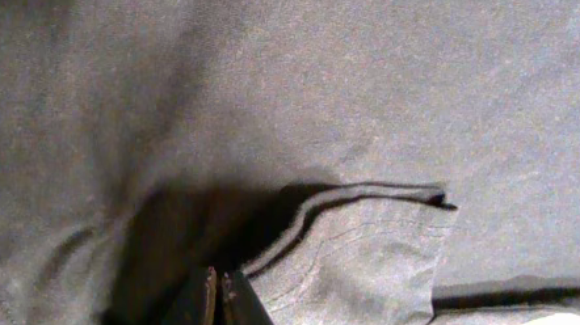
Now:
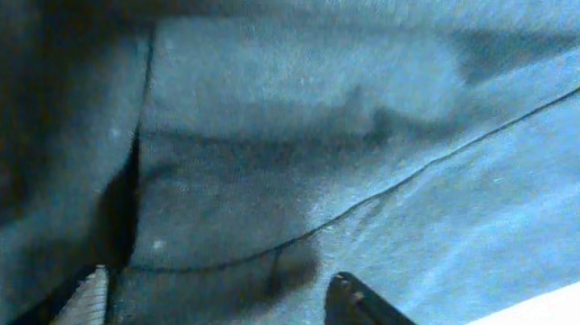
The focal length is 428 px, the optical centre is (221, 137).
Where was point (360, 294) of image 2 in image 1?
on the gripper
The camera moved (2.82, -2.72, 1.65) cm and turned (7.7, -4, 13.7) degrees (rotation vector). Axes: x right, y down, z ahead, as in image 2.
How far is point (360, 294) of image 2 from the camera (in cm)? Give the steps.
Match in image 1: it moves with the camera, so can't triangulate
Estimated depth ≈ 7.8 cm
